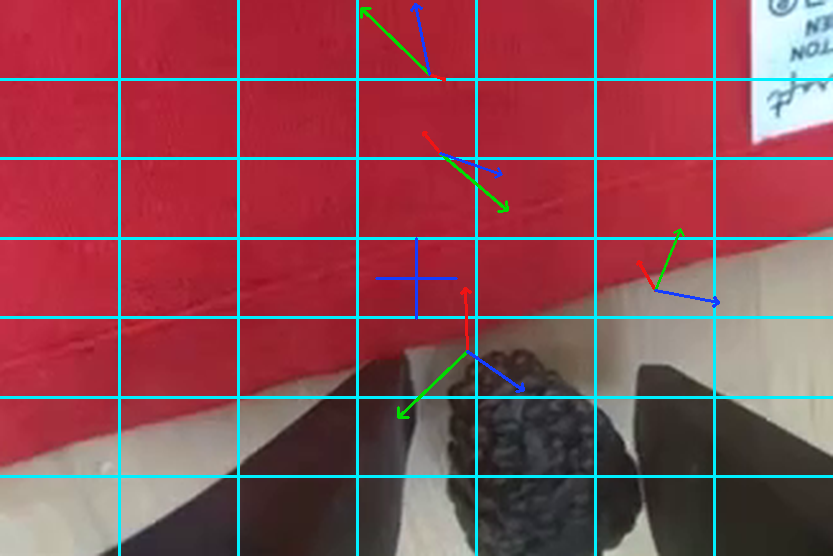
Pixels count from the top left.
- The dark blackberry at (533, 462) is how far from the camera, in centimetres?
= 9.6
